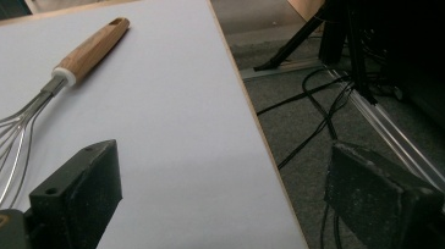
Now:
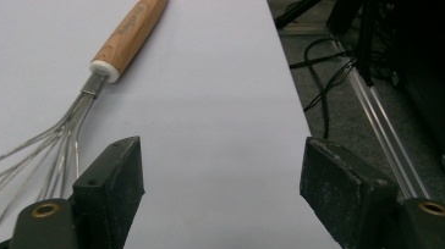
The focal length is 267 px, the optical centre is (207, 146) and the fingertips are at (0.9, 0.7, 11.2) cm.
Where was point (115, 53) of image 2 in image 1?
[71, 63]
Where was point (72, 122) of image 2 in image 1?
[26, 116]
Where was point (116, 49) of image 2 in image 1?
[73, 60]
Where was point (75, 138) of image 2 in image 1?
[28, 131]
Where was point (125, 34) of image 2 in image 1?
[82, 49]
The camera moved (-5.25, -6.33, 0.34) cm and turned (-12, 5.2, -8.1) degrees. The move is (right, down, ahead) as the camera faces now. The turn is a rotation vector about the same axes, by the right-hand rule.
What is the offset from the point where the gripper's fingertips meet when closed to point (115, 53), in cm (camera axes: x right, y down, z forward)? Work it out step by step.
In image 1: (71, 63)
Lens distortion: small
Corrected for the turn = (71, 63) rotated by (12, -5.2, 8.1) degrees = (42, -35)
Parallax in y = -35 - 53 = -88 px
Pixels from centre = -35 - 146 = -181 px
Depth = (focal length * move down - pixels from centre * move ahead) / parallax = (267 * (-6.33) - (-181) * 0.34) / (-88) = (-1690.11 - (-61.54)) / (-88) = -1628.57 / (-88) = 18.5 cm
Right of the camera = (x - centre x) * depth / focal length = (115 - 207) * 18.5 / 267 = -6.4 cm
Down from the camera = (y - centre y) * depth / focal length = (53 - 146) * 18.5 / 267 = -6.4 cm
From the fingertips = (right, down, depth) - fingertips = (-6.4, -6.4, 18.5) - (0.9, 0.7, 11.2) = (-7.3, -7.1, 7.3) cm
Between the fingers? no
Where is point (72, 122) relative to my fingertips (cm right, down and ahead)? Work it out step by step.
In image 1: (26, 116)
Lens distortion: small
Corrected for the turn = (26, 116) rotated by (12, -5.2, 8.1) degrees = (-13, 22)
Parallax in y = 22 - 122 = -100 px
Pixels from centre = 22 - 146 = -124 px
Depth = (focal length * move down - pixels from centre * move ahead) / parallax = (267 * (-6.33) - (-124) * 0.34) / (-100) = (-1690.11 - (-42.16)) / (-100) = -1647.95 / (-100) = 16.5 cm
Right of the camera = (x - centre x) * depth / focal length = (72 - 207) * 16.5 / 267 = -8.3 cm
Down from the camera = (y - centre y) * depth / focal length = (122 - 146) * 16.5 / 267 = -1.5 cm
From the fingertips = (right, down, depth) - fingertips = (-8.3, -1.5, 16.5) - (0.9, 0.7, 11.2) = (-9.2, -2.2, 5.3) cm
Between the fingers? no
